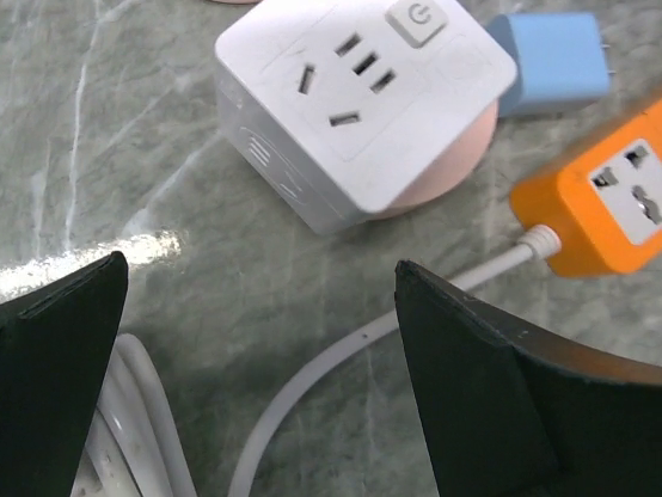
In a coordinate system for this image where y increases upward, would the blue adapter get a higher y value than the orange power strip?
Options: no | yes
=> yes
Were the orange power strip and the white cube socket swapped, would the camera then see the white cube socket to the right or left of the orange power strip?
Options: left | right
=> right
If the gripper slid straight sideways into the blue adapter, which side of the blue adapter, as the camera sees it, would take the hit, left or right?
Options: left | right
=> left
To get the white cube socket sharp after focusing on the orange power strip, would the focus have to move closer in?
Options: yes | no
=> yes
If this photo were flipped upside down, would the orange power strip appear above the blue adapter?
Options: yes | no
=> yes
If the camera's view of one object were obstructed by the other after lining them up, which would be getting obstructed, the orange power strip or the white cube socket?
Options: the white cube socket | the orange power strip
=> the orange power strip
